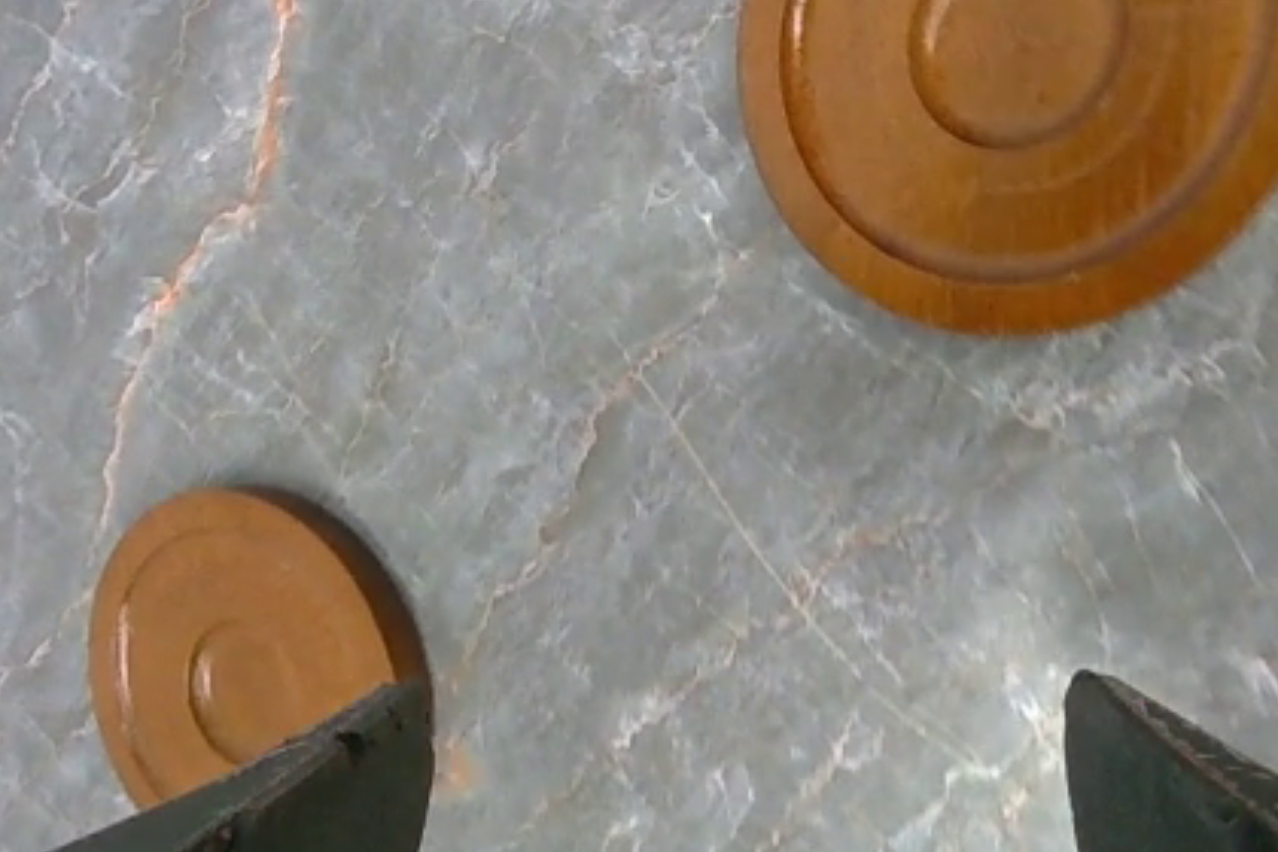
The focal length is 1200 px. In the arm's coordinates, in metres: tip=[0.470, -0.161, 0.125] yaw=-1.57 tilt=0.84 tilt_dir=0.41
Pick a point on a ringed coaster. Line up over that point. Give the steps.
Ringed coaster: pixel (1036, 50)
Going straight down, the gripper lands at: (958, 600)
Error right in the image: about 0.016 m
Error up in the image: about 0.104 m
Image right, in the arm's axes = (cos(yaw), sin(yaw)) = (cos(-1.57), sin(-1.57)) = (0.001, -1.000)
Image up, in the arm's axes = (-sin(yaw), cos(yaw)) = (1.000, 0.001)
Move = error right * image right + error up * image up = 0.016 * (0.001, -1.000) + 0.104 * (1.000, 0.001) = (0.104, -0.016) m
Goal = tip + move = (0.470, -0.161) + (0.104, -0.016) = (0.574, -0.177) m
Distance to move = sqrt(0.104^2 + (-0.016)^2) = 0.105 m
Lined up to begin with (within 0.02 m)? 0.105 >= 0.02, so no
